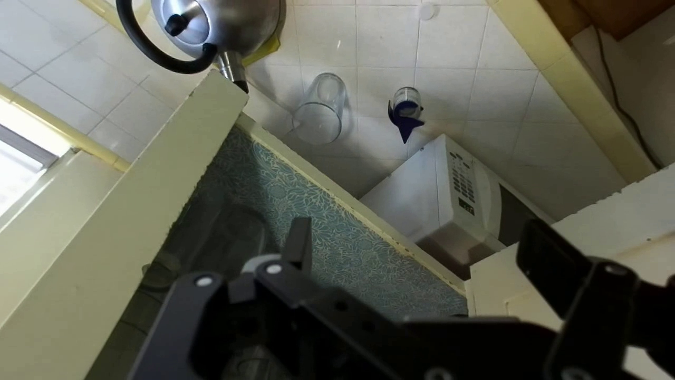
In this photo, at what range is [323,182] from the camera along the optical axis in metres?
0.450

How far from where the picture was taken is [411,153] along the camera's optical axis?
83.7cm

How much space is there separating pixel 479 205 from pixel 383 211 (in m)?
0.185

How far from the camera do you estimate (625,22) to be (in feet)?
4.521

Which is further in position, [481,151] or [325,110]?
[481,151]

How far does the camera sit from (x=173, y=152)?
314 mm

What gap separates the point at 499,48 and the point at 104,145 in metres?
0.665

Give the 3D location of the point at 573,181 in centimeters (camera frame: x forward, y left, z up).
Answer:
(82.8, -49.8, 2.2)

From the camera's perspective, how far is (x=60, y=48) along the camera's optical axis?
648 mm

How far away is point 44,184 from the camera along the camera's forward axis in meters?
0.563

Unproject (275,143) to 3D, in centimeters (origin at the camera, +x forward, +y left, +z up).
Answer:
(42.2, 7.1, 5.2)

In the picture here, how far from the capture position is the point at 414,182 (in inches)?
29.49

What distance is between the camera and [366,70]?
724mm

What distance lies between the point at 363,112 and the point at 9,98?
1.833 feet

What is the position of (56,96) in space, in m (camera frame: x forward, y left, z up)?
(0.595, 0.436, 0.146)

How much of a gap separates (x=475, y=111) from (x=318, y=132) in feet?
1.021

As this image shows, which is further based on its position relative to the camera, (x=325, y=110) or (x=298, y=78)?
(x=298, y=78)

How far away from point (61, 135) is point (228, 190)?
0.947 feet

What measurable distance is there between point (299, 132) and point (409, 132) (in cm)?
21.3

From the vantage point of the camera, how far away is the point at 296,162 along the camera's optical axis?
433mm

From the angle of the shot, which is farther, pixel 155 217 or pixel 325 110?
pixel 325 110

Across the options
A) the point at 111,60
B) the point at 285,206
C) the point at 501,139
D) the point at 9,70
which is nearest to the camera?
the point at 285,206

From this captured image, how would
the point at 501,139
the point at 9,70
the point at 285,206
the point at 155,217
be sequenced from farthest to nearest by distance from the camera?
the point at 501,139 > the point at 9,70 > the point at 285,206 > the point at 155,217
